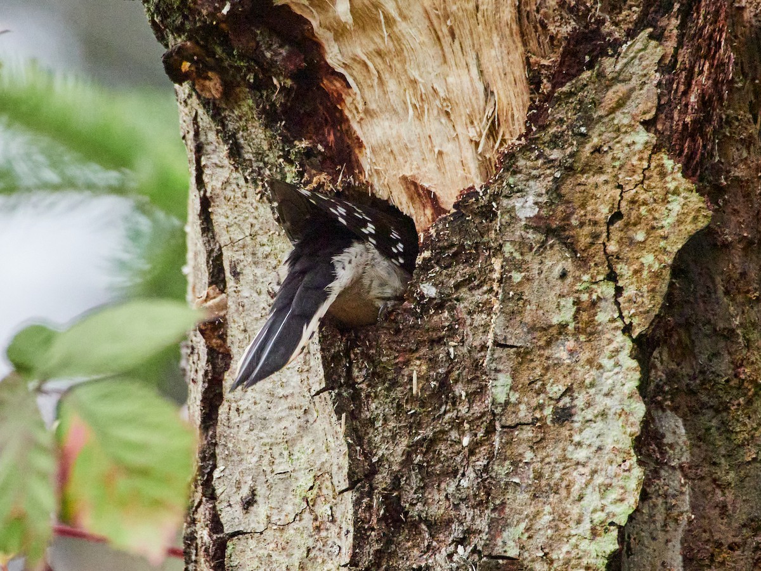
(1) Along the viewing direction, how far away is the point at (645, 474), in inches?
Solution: Approximately 14.4 inches.
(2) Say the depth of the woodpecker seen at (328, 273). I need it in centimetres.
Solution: Approximately 45.3 centimetres.
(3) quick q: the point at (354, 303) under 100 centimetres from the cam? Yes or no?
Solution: Yes.
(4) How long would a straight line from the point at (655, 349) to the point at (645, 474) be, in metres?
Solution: Approximately 0.046 metres.
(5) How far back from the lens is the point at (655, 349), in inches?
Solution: Approximately 15.0 inches.
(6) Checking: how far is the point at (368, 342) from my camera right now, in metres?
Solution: Approximately 0.417 metres.
